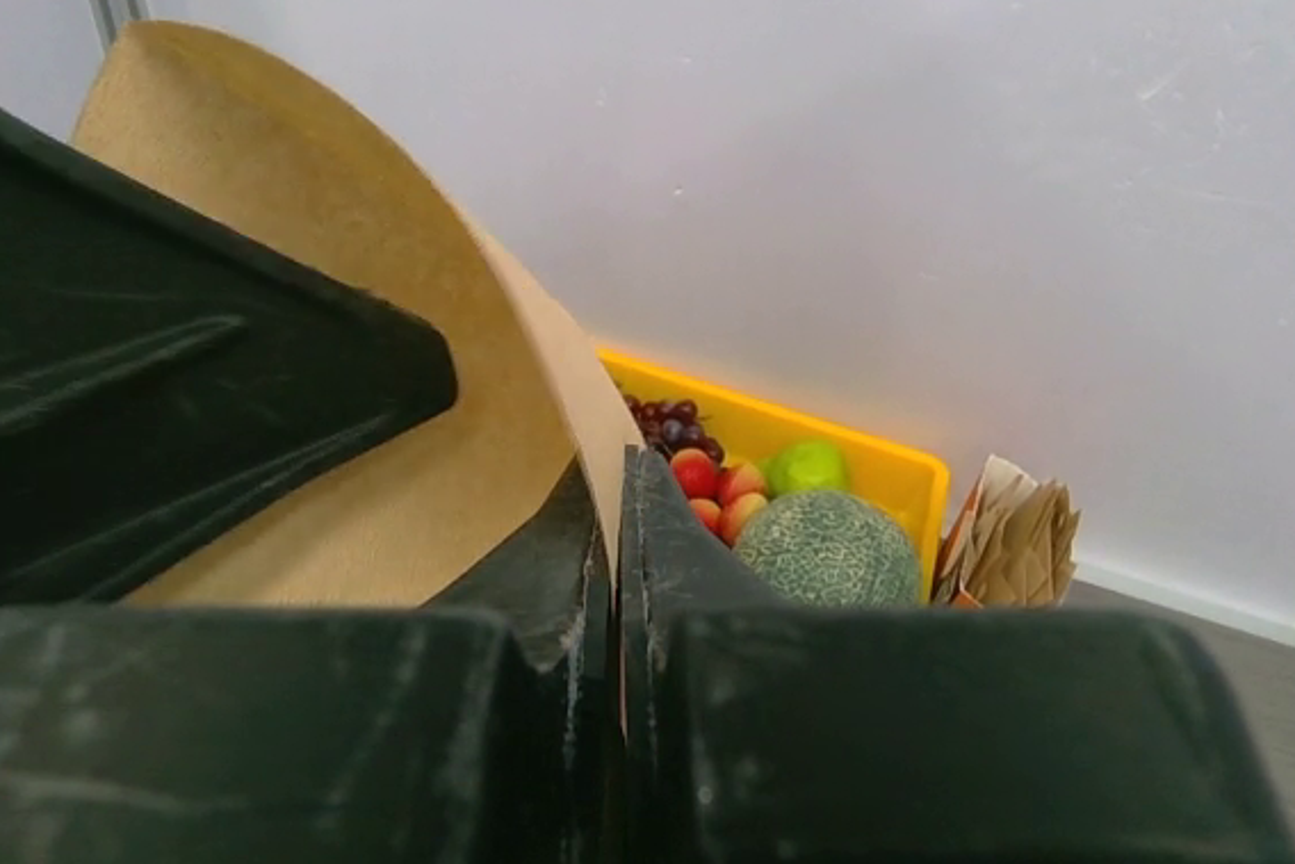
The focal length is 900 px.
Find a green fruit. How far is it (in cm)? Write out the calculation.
Position in the image: (805, 466)
Edges: (768, 470), (845, 463)
Size in the image = √((845 − 768)² + (470 − 463)²) = 77 px
Physical size ≈ 6.3 cm
Depth = focal length × physical size / size in the image = 900 × 6.3 / 77 = 73.6 cm
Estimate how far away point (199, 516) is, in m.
0.11
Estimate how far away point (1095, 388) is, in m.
0.66
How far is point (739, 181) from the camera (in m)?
0.66
